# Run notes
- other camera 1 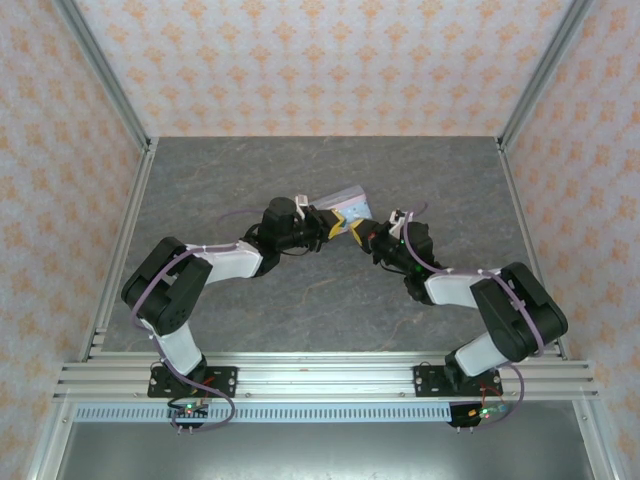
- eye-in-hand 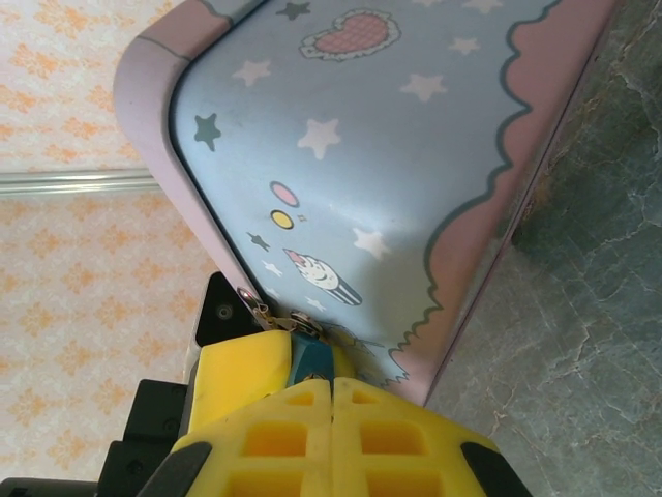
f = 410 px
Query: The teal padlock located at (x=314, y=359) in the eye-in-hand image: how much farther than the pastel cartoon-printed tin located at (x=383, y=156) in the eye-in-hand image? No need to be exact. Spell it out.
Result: five centimetres
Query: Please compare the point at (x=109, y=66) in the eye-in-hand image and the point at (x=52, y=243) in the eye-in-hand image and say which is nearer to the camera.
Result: the point at (x=109, y=66) in the eye-in-hand image
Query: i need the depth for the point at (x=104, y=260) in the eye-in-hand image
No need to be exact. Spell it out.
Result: seventy-five centimetres
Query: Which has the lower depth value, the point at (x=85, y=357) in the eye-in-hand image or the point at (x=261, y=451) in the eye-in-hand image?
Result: the point at (x=261, y=451) in the eye-in-hand image
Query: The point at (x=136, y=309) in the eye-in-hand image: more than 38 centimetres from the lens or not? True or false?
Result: true
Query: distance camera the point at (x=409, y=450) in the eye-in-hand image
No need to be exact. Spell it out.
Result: seven centimetres
